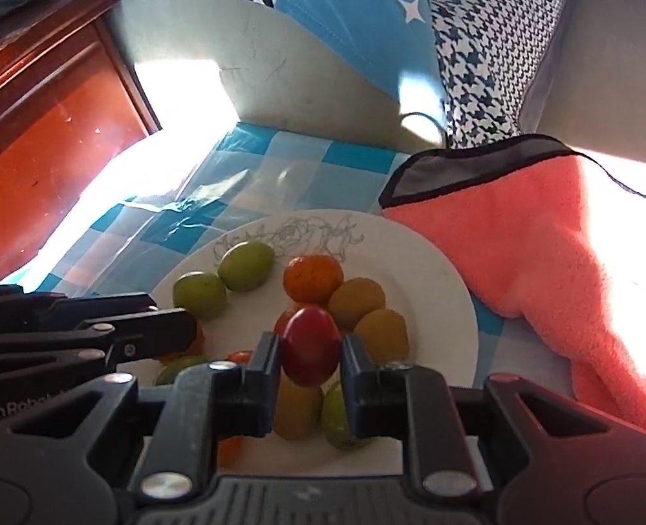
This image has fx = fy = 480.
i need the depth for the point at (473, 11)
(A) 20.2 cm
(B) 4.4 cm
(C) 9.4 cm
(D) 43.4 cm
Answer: D
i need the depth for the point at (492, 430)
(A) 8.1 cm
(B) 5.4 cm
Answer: A
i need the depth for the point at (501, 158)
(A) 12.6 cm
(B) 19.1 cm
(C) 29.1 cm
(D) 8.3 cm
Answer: C
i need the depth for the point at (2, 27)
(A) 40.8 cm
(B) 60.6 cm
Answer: A
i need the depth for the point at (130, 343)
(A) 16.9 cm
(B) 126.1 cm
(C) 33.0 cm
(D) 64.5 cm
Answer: A
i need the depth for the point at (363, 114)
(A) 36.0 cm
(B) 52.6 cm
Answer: A
